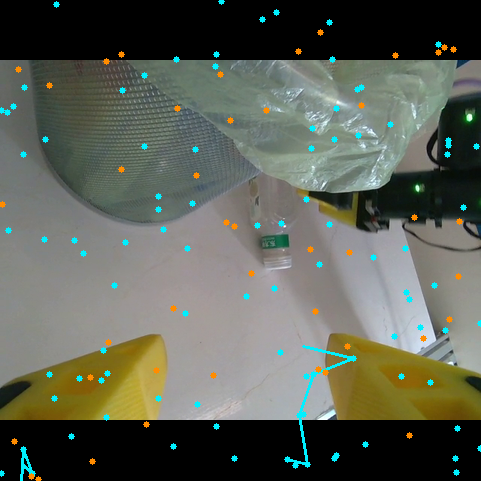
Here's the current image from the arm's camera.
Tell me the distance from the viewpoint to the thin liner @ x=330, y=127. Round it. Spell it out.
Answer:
five inches
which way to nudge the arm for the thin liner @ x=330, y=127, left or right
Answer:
right
